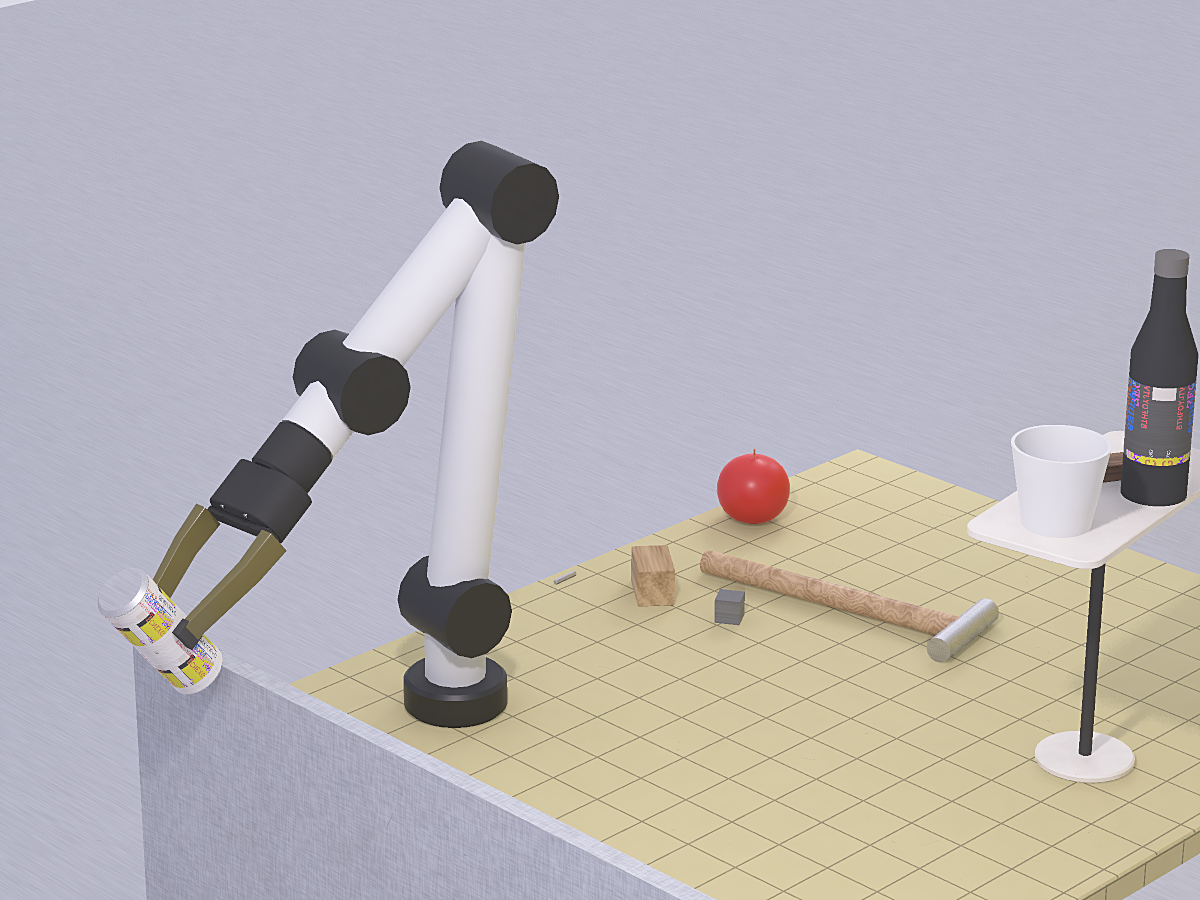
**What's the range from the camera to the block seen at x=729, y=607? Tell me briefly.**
3.37 m from the camera.

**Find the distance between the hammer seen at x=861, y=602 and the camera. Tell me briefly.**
It's about 3.38 m away.

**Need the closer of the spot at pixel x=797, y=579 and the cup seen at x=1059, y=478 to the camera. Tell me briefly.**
The cup seen at x=1059, y=478 is the nearer one.

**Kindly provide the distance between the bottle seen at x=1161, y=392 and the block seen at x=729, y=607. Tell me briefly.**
That's roughly 0.61 m.

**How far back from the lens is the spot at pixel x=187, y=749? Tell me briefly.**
3.08 m, roughly.

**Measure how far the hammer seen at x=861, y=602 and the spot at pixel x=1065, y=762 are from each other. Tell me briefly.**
Estimated: 0.36 m.

